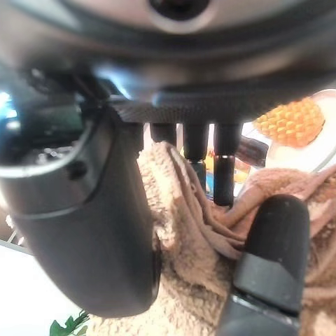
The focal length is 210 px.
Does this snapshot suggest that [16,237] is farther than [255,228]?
Yes

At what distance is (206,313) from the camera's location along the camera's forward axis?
0.287 ft

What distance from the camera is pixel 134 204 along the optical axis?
0.062 metres

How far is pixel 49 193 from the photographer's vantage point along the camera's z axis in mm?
49

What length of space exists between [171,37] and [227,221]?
9.0 cm

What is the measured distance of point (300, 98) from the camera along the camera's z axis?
6.2 centimetres

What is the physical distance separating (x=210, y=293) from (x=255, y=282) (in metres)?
0.037

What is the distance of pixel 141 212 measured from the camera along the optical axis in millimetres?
66

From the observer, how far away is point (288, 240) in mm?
63

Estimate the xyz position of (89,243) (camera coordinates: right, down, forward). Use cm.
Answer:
(-2.1, 2.0, 5.6)

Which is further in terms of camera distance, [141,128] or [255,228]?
[141,128]

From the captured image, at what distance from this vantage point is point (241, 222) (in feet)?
0.355

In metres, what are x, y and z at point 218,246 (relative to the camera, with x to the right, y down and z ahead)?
(0.022, 0.034, 0.088)

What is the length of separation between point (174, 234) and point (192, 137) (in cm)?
7.4

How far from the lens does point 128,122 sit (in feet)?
0.313

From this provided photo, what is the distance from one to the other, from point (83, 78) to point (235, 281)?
69 mm

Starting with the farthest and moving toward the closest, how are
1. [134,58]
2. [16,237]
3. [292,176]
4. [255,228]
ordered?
[16,237]
[292,176]
[255,228]
[134,58]
